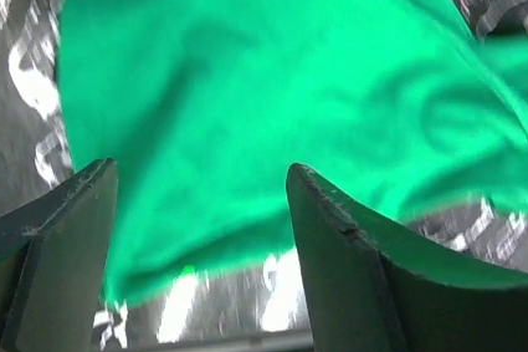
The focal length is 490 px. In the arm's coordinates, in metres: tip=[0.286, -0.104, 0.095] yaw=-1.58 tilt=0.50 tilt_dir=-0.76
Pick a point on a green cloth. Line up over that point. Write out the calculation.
Green cloth: at (235, 50)
Where the gripper would land: (139, 72)
Offset right in the image: about 0.047 m
Offset up in the image: about 0.004 m
Image right, in the arm's axes = (cos(yaw), sin(yaw)) = (cos(-1.58), sin(-1.58)) = (-0.009, -1.000)
Image up, in the arm's axes = (-sin(yaw), cos(yaw)) = (1.000, -0.009)
Move = offset right * image right + offset up * image up = 0.047 * (-0.009, -1.000) + 0.004 * (1.000, -0.009) = (0.004, -0.047) m
New position = tip + move = (0.286, -0.104) + (0.004, -0.047) = (0.290, -0.151) m
Length of the move = sqrt(0.004^2 + (-0.047)^2) = 0.047 m
Already lined up (within 0.02 m)? 0.047 >= 0.02, so no
